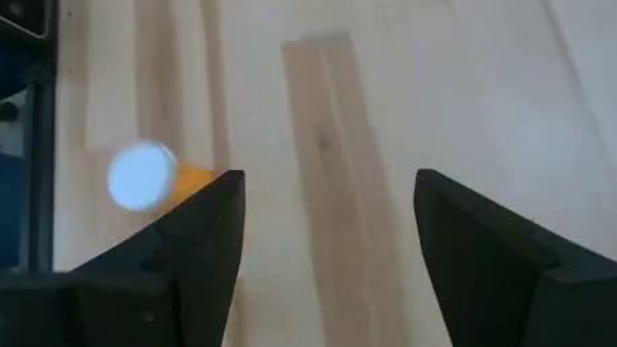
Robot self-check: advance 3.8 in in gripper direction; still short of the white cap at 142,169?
no
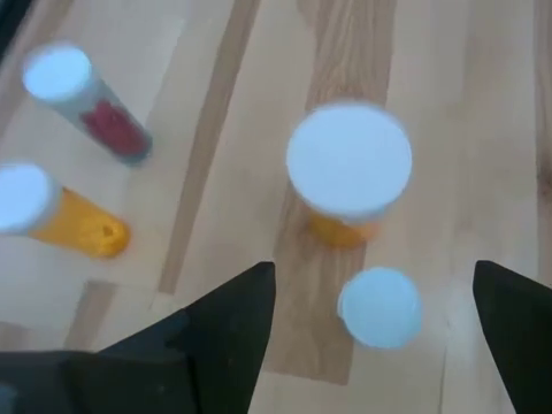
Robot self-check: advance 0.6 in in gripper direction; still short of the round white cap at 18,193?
yes
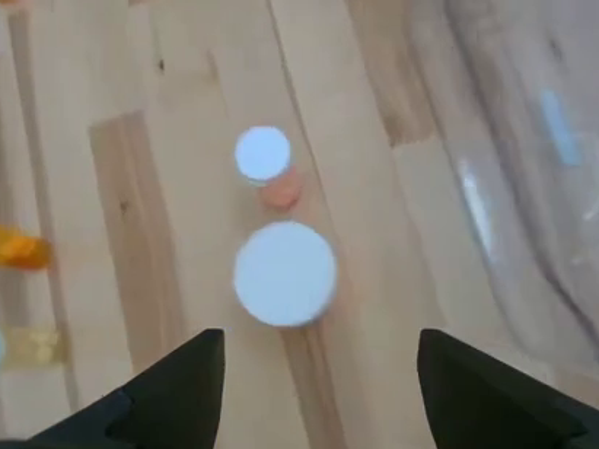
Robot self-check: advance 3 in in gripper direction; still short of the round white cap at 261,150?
yes
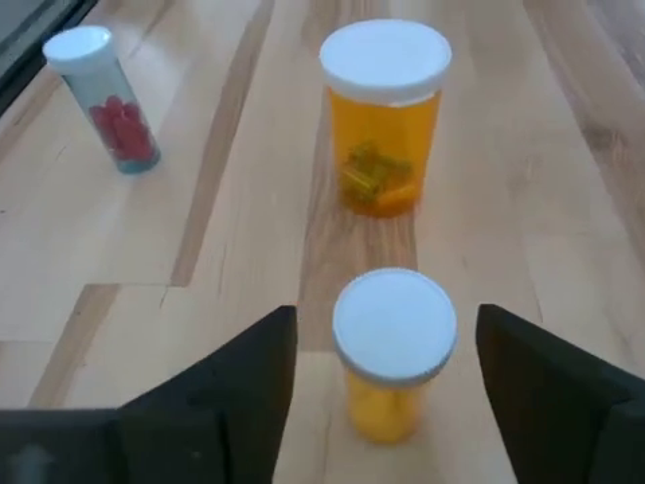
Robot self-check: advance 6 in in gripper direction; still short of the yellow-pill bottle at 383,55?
no
